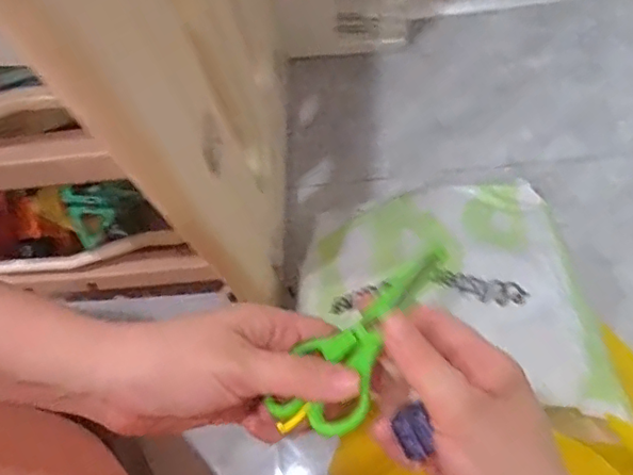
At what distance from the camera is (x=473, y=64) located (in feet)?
2.22

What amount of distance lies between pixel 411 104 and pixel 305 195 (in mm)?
163

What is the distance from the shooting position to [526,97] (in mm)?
665

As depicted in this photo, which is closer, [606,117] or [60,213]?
[60,213]

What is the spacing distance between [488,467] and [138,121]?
0.874 ft

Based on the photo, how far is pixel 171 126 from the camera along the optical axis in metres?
0.38

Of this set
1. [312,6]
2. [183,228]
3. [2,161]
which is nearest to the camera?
[2,161]

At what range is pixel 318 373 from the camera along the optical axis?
0.29 m

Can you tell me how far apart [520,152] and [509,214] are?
151mm

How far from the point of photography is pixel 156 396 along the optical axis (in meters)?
0.28

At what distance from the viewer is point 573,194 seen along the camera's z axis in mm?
621

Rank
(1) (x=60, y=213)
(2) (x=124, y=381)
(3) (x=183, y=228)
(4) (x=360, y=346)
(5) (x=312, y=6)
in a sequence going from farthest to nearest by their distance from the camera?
1. (5) (x=312, y=6)
2. (1) (x=60, y=213)
3. (3) (x=183, y=228)
4. (4) (x=360, y=346)
5. (2) (x=124, y=381)

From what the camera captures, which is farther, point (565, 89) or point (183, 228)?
point (565, 89)

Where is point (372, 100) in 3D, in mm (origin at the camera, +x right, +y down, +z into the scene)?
(64, -156, 684)

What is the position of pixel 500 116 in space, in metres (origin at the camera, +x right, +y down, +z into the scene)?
(0.203, -0.133, 0.662)

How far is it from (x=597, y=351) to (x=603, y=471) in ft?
0.39

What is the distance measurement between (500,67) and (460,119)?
76 millimetres

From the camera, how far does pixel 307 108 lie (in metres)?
0.68

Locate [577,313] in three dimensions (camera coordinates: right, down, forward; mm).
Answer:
(206, 60, 475)

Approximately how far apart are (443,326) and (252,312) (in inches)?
3.89

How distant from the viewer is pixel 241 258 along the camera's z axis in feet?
1.62

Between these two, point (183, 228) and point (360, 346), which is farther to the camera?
point (183, 228)

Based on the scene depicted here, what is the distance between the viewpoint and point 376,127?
671 millimetres
